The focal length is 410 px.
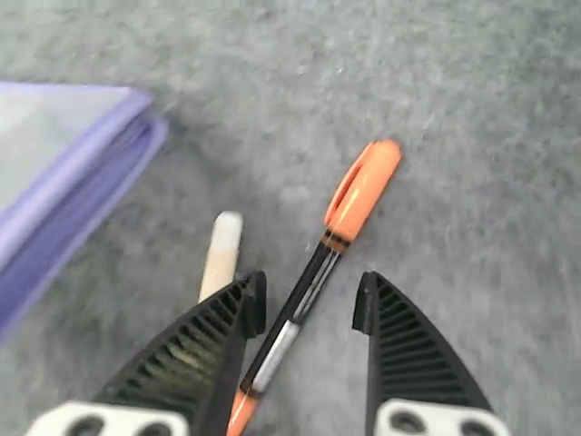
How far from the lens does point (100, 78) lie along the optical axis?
207 mm

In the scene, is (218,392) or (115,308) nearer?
(218,392)

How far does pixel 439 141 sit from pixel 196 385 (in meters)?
0.14

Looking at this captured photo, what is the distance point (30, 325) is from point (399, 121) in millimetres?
198

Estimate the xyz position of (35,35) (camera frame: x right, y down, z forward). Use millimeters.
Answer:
(-139, -96, 215)

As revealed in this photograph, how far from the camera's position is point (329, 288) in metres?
0.18

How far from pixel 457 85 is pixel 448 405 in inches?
5.73

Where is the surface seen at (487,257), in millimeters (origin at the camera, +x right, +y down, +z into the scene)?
(79, 16, 172)

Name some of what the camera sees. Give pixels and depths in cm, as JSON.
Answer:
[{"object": "orange-capped pen", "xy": [313, 286], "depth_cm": 17.3}, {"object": "orange pen", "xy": [362, 190], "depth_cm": 17.2}]

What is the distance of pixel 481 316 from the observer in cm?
16.9

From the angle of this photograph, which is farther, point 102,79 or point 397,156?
point 102,79

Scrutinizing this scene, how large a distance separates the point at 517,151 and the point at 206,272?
0.14 metres

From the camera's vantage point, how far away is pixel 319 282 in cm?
17.4

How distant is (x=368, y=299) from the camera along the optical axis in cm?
12.1

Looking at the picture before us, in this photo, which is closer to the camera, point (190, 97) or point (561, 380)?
point (561, 380)

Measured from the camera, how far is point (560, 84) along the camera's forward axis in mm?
176

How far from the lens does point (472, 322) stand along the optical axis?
0.17 meters

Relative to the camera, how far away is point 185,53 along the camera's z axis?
20.2 centimetres
